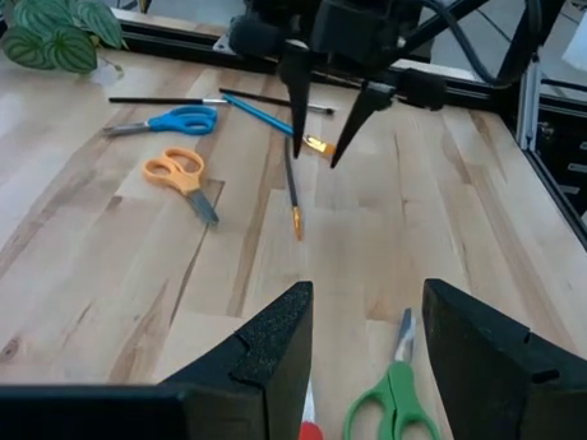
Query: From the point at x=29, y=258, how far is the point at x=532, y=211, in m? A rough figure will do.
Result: 0.46 metres.
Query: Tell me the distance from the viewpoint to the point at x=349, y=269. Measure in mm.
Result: 332 millimetres.
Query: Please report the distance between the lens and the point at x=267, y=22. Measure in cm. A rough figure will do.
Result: 35 centimetres.
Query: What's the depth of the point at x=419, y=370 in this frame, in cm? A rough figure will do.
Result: 27 centimetres.
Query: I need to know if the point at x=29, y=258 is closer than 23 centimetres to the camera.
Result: No.
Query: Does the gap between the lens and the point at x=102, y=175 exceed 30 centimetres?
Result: Yes.
